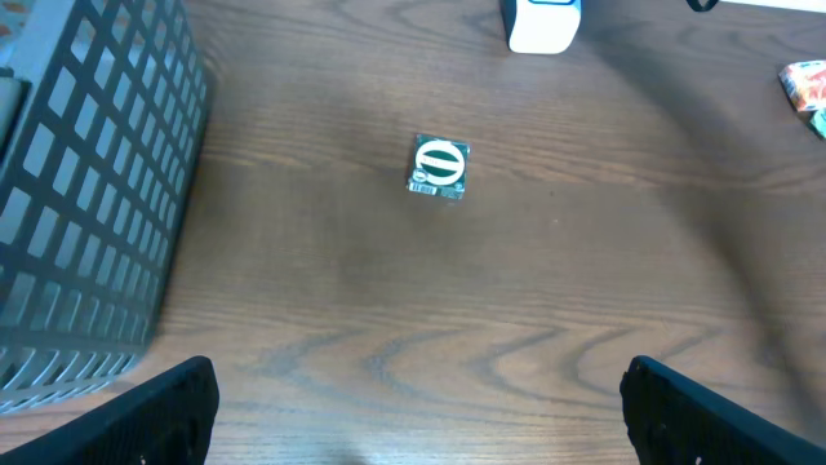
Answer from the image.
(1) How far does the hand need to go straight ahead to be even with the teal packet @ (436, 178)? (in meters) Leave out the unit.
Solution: 0.383
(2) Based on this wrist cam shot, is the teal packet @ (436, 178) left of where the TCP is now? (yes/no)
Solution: No
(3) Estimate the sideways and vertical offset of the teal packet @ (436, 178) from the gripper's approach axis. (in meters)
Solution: right: 0.024, down: 0.083
